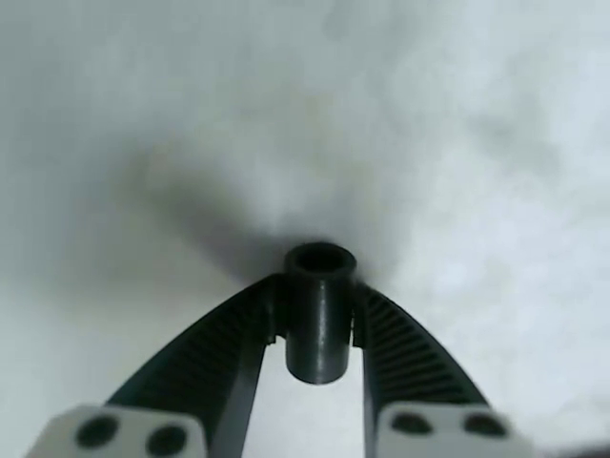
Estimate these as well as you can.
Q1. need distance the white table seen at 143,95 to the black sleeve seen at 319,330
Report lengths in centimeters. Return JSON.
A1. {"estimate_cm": 7.8}

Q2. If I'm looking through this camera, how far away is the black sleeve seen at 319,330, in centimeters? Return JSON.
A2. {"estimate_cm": 12.1}

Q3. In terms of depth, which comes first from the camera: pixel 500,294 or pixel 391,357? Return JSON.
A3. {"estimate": "pixel 391,357"}

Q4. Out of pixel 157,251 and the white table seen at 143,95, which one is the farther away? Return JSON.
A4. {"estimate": "pixel 157,251"}

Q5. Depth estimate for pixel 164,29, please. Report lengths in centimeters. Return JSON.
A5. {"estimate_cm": 10.1}

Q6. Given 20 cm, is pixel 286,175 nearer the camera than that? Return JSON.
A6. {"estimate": true}

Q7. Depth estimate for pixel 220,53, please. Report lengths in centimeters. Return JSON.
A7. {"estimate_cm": 10.3}

